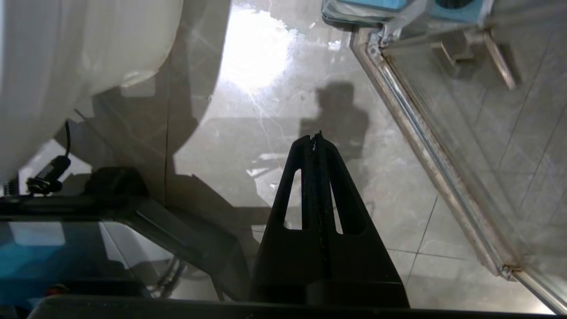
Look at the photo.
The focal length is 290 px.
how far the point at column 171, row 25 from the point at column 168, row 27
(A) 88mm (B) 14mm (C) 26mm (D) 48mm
B
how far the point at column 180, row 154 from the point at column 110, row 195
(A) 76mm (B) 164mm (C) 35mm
B
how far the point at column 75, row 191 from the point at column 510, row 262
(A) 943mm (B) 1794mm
A
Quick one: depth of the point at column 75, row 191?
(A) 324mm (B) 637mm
B
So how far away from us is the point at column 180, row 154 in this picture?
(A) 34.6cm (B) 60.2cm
B
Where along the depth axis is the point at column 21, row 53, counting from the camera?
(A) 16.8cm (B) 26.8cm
A
